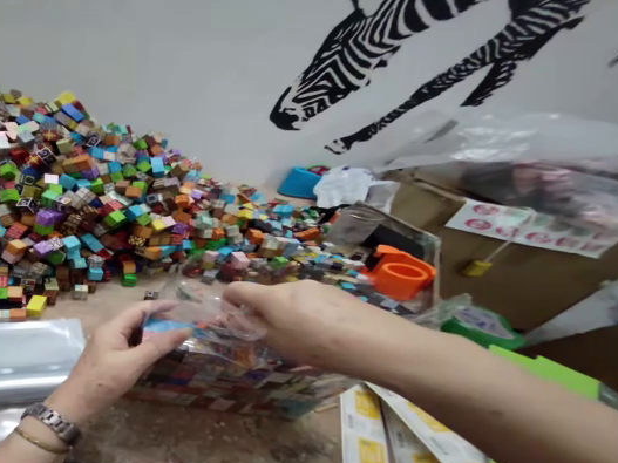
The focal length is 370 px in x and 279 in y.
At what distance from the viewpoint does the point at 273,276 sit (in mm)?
708

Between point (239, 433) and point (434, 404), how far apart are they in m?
0.246

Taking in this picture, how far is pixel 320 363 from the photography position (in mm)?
238

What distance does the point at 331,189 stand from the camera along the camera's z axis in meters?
1.355

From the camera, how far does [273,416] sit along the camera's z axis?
0.414 metres

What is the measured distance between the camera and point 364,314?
257 millimetres

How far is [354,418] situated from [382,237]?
739mm

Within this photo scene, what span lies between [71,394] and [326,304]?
19.8 cm

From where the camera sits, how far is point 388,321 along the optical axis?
0.254 m

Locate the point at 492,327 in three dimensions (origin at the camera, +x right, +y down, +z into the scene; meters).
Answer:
(0.269, 0.213, 0.779)

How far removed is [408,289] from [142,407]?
63.2cm

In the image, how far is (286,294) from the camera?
0.883 ft

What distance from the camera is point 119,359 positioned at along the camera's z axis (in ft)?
0.792

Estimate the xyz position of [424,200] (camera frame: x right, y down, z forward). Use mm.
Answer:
(256, -89, 1266)

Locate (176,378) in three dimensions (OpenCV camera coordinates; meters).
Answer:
(-0.104, 0.179, 0.321)

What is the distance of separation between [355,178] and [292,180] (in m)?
0.175

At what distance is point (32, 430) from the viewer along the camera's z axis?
0.185 meters
